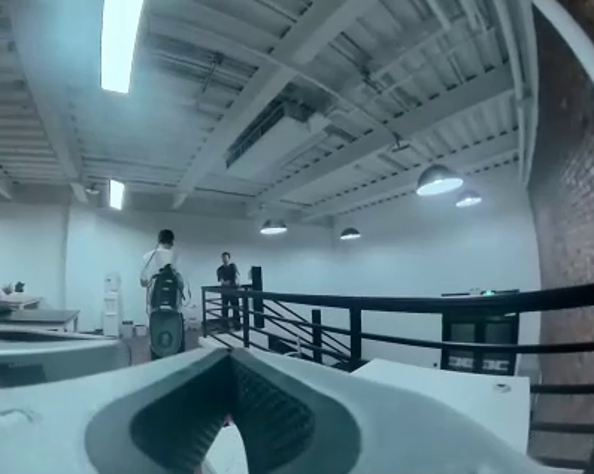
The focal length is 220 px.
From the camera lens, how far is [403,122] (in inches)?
110.87

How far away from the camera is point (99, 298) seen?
9.763ft

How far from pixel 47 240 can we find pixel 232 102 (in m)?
4.096

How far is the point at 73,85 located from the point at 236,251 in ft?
13.911

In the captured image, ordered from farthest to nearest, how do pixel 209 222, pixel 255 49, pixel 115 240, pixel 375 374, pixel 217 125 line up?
pixel 209 222
pixel 115 240
pixel 217 125
pixel 255 49
pixel 375 374

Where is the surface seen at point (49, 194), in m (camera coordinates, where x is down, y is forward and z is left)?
(-0.841, 2.574, 4.517)

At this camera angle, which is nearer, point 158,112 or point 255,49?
point 255,49

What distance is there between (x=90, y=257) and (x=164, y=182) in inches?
80.07

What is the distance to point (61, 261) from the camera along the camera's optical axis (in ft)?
8.639

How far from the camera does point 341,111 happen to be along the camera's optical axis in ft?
7.095

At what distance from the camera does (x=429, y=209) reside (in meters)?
5.728

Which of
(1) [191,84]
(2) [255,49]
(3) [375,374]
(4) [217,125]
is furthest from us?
(4) [217,125]

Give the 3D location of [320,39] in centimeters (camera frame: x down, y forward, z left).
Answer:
(-137.3, 133.3, -24.5)

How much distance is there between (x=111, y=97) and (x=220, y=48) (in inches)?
49.74

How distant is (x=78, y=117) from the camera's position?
1609 millimetres

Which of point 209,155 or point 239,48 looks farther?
point 209,155

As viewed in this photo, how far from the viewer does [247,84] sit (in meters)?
1.921

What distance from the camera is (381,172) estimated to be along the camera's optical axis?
4695 mm

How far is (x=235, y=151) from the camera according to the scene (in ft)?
9.550

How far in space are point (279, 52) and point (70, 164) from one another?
292.4cm

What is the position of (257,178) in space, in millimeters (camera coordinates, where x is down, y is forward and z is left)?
(-1130, 4198, 723)

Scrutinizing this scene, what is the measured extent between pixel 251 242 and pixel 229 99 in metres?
3.581

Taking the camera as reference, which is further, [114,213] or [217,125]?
[114,213]
